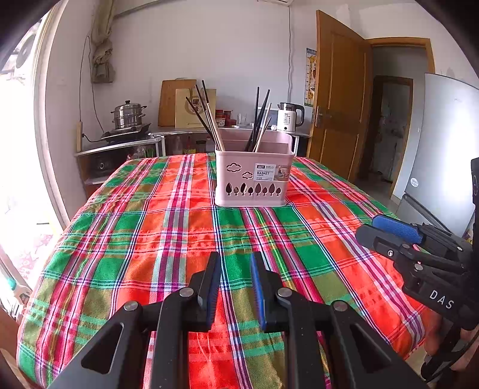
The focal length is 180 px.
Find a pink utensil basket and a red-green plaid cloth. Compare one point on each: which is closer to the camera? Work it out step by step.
Pink utensil basket: pixel (248, 179), depth ~ 33.9 cm
Red-green plaid cloth: pixel (150, 229), depth ~ 28.4 cm
Depths: 28.4 < 33.9
Answer: red-green plaid cloth
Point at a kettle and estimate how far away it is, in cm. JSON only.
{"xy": [286, 114], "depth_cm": 119.6}
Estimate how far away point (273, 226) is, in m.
0.307
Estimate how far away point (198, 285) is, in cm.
8.9
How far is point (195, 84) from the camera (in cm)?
129.6
